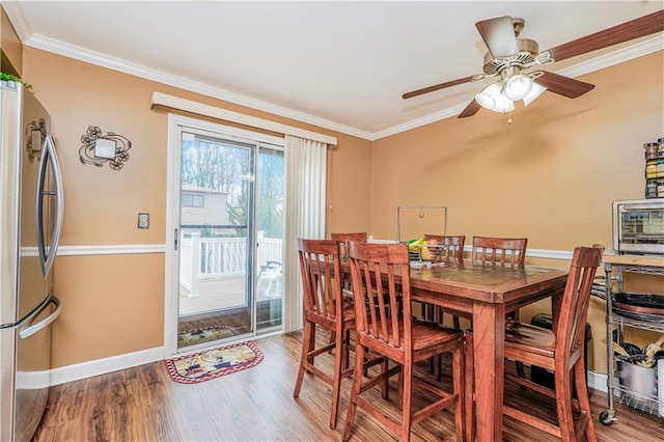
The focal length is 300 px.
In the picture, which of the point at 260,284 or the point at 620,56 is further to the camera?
the point at 260,284

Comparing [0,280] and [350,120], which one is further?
[350,120]

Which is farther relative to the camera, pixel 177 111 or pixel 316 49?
pixel 177 111

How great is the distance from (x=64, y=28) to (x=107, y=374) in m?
2.56

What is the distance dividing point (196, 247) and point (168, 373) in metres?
1.09

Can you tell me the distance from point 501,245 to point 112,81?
11.4 ft

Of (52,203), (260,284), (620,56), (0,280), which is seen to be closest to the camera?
(0,280)

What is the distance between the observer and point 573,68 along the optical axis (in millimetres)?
2492

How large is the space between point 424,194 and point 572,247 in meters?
1.55

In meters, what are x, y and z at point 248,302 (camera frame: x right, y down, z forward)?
(-0.90, 0.87, 3.25)

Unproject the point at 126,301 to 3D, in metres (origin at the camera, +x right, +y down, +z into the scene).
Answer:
(-1.71, 0.67, 2.52)

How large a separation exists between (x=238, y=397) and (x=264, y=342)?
3.25ft

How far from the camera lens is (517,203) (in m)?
2.83

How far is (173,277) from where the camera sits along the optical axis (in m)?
2.74

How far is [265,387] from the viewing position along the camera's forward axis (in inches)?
88.2

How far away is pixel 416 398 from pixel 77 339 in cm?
257

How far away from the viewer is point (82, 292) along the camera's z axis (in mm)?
2342

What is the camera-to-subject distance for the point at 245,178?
3217mm

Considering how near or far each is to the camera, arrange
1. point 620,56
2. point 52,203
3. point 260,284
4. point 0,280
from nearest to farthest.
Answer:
point 0,280 → point 52,203 → point 620,56 → point 260,284

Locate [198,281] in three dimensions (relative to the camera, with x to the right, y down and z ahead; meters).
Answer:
(-1.31, 0.60, 2.98)

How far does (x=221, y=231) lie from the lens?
3.08 meters

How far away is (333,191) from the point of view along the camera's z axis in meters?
3.96

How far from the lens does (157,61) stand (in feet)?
8.22
